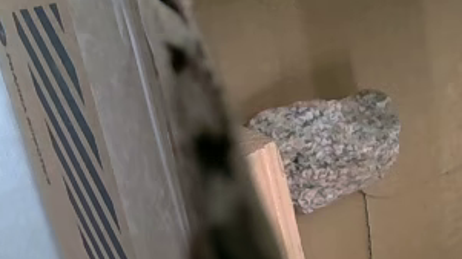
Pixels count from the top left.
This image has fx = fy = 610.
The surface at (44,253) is 0 cm above the work surface.
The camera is 24 cm above the work surface.
